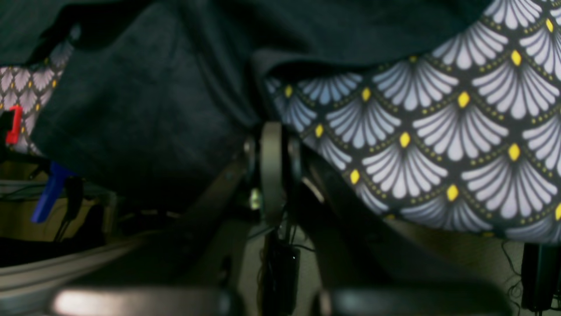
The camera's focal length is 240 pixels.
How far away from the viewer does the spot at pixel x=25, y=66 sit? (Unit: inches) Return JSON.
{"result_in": 7.7}

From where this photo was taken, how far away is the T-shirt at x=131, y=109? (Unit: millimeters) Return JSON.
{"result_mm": 148}

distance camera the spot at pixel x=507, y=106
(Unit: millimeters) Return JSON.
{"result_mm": 93}

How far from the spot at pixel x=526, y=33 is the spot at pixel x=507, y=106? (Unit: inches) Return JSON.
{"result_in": 1.2}

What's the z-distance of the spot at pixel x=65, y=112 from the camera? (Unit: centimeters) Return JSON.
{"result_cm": 15.3}

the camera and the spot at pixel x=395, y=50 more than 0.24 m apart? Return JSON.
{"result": false}

